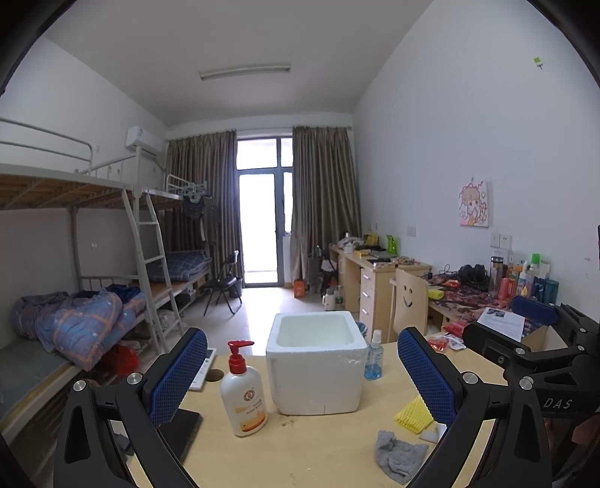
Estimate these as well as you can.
How distant is point column 466, row 314 from the dark tablet seen at column 185, row 431?
=> 1006 mm
Check which of point column 213, row 297 and the blue spray bottle seen at column 374, row 357 is farther from the camera.
=> point column 213, row 297
I want to know how far the wooden table seen at column 300, row 443 is from the lotion pump bottle seen at column 241, row 394.
=> 142 mm
whats closer to the camera the wooden table seen at column 300, row 443 or point column 108, row 246
=> the wooden table seen at column 300, row 443
depth check: the white foam box seen at column 317, row 362 vs the lotion pump bottle seen at column 241, row 394, which is farther
=> the white foam box
